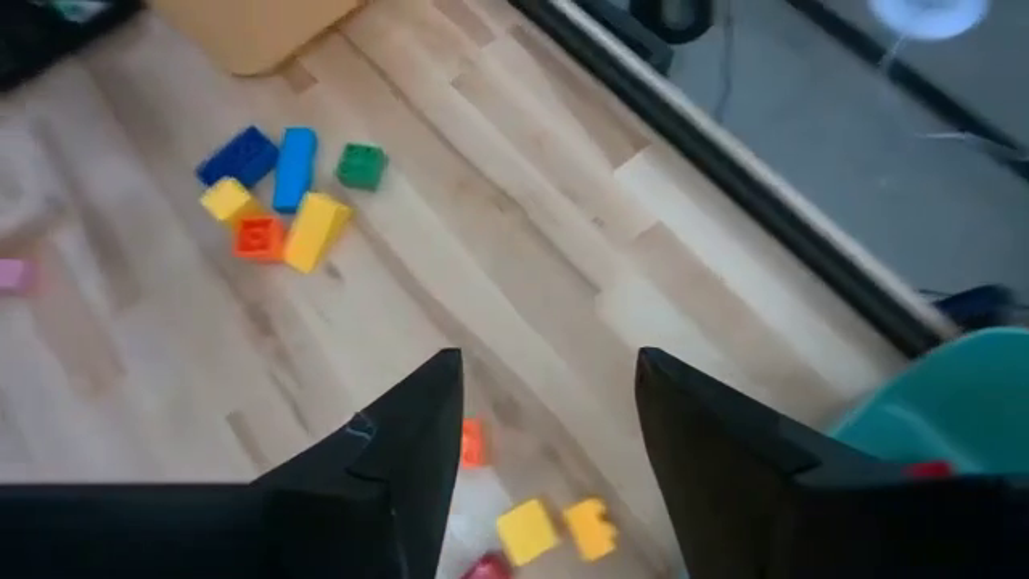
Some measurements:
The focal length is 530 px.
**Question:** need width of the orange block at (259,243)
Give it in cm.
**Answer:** It's about 3.8 cm across.

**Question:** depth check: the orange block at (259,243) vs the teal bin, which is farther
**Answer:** The orange block is the farther one.

